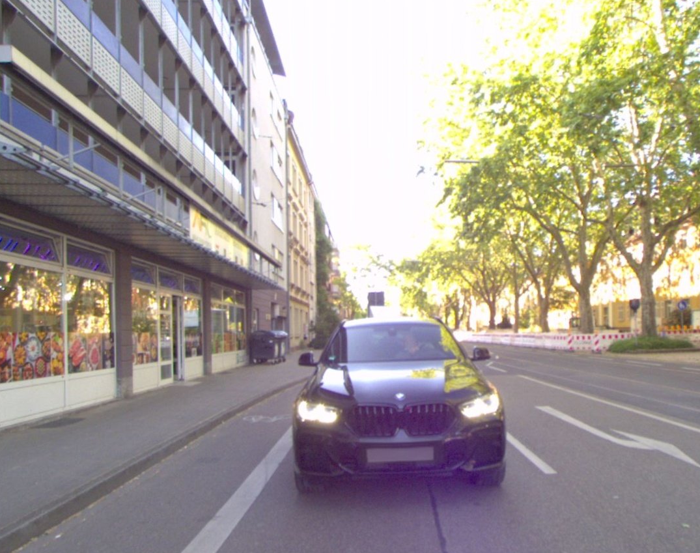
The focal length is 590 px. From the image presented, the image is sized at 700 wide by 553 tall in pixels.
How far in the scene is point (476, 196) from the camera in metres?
37.2

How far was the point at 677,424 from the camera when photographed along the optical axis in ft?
30.1

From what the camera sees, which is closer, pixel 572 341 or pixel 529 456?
pixel 529 456

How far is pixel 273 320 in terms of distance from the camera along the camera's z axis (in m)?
30.7

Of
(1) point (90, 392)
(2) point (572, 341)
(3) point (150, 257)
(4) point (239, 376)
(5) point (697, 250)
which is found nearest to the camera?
(1) point (90, 392)

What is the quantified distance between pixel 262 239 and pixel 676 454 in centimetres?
2312

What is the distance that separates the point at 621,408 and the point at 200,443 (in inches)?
311

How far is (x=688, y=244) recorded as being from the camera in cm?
5030

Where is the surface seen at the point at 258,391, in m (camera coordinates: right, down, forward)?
(-2.22, 2.96, 15.04)

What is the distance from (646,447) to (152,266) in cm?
1103

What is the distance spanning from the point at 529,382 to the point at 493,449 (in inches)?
489

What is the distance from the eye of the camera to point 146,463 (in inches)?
283

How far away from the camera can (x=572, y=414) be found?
10463mm

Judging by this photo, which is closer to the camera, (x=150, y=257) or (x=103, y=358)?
(x=103, y=358)

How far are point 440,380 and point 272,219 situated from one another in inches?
1037

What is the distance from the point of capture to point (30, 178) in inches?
265

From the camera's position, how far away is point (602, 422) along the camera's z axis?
9.58 metres

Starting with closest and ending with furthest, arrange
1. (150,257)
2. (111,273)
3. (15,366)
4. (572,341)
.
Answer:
1. (15,366)
2. (111,273)
3. (150,257)
4. (572,341)

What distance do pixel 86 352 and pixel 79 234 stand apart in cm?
212

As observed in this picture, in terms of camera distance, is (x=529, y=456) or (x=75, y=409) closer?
(x=529, y=456)

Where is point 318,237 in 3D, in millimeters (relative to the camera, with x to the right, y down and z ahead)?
(-2718, -3555, 58652)

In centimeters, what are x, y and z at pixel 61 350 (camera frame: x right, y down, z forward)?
(-467, 126, 1011)

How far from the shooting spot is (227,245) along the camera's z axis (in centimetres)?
1609
